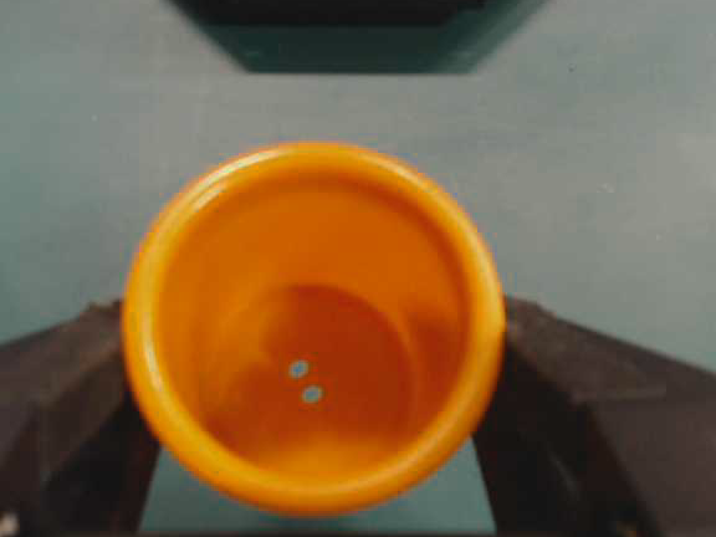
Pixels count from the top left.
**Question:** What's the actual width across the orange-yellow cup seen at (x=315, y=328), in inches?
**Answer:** Just about 2.2 inches.

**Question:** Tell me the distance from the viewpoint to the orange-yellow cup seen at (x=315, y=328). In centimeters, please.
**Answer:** It's roughly 15.6 centimeters from the lens.

